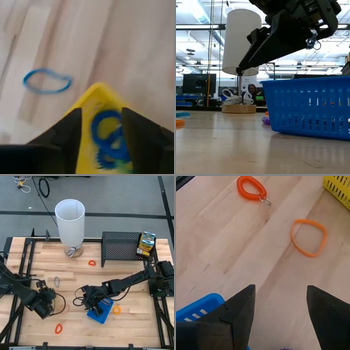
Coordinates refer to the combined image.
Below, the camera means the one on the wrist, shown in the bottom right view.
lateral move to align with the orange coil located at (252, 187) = 4 centimeters left
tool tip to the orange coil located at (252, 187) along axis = 20 centimeters
